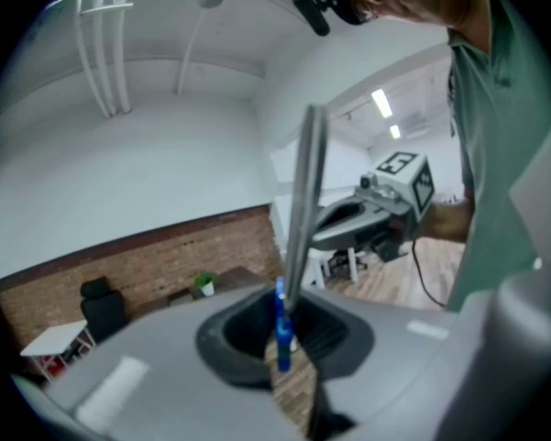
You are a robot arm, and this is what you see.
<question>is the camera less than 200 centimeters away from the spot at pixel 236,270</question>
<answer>yes</answer>
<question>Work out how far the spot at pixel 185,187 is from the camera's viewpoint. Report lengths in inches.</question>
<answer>~46.9 inches</answer>
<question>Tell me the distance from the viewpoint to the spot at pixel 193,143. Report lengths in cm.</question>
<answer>~124.8 centimeters</answer>
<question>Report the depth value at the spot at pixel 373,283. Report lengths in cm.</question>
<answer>~151.8 centimeters</answer>
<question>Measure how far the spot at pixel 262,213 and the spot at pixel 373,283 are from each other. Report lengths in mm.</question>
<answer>~1777 millimeters</answer>
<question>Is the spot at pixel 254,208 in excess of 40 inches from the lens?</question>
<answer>yes</answer>
